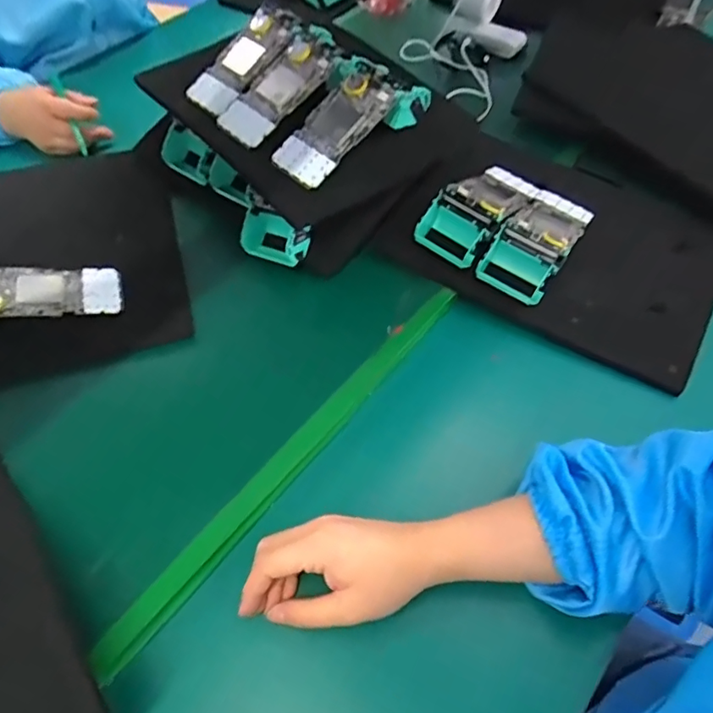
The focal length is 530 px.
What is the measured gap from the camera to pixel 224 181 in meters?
0.64

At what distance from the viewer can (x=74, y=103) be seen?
2.408 feet

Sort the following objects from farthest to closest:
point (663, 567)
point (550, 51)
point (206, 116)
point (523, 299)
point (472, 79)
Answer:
point (550, 51) → point (472, 79) → point (206, 116) → point (523, 299) → point (663, 567)

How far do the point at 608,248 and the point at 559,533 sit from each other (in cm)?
38.6

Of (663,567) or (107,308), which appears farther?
(107,308)

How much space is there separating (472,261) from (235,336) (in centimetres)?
25.9

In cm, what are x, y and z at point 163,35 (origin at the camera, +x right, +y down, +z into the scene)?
(-36.0, -59.2, 104.9)

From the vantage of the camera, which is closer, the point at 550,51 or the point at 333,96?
the point at 333,96

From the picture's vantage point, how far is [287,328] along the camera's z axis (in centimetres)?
58.0

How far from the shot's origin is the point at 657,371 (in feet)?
1.67

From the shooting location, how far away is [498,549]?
0.37 m

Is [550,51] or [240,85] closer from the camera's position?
[240,85]

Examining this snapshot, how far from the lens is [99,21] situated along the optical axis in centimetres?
92.3

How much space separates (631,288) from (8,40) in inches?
38.46

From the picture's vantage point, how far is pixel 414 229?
0.58 meters

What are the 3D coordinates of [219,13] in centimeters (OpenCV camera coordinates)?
(-26.0, -64.6, 107.3)

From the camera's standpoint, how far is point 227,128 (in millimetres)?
596

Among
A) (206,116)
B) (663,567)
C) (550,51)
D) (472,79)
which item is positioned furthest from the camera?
(550,51)

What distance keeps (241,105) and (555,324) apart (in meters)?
0.41

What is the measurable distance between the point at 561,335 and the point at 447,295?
0.12 m

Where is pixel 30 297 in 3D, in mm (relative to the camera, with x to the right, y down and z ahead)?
(-321, -55, 527)

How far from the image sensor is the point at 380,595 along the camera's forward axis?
14.15 inches

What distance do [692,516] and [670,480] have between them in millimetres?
32
